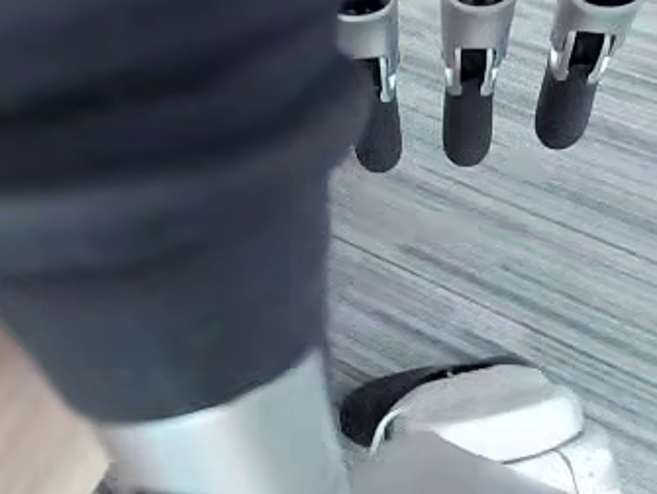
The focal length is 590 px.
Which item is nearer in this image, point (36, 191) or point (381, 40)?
point (36, 191)

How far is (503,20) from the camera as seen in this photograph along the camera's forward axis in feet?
0.530

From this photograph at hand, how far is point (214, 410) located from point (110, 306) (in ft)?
0.047

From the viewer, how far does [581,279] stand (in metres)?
0.585

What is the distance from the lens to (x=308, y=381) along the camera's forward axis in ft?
0.216

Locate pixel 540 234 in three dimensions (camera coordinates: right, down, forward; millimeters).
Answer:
(224, -14, 615)

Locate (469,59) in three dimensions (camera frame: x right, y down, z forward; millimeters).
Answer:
(40, -53, 171)

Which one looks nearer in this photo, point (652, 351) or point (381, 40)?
point (381, 40)

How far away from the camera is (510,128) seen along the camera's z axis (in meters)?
0.673

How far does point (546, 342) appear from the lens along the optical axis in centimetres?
56.9

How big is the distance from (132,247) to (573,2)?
0.132 meters

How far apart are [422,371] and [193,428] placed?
54.9 centimetres

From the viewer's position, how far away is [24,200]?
4.8 cm

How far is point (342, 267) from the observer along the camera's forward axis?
656 millimetres

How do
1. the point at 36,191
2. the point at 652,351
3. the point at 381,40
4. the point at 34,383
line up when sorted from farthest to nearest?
1. the point at 34,383
2. the point at 652,351
3. the point at 381,40
4. the point at 36,191

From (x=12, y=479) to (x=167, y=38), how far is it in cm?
64.1

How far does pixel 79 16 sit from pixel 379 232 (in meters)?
0.621

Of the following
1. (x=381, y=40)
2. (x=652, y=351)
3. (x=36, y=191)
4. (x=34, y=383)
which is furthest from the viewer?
(x=34, y=383)

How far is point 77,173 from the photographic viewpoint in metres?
0.048

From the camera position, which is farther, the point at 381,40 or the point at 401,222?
the point at 401,222

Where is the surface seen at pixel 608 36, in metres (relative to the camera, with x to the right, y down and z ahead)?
(0.070, -0.053, 0.147)

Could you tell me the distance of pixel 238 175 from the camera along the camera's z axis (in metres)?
0.052

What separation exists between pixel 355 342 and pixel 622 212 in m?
0.312
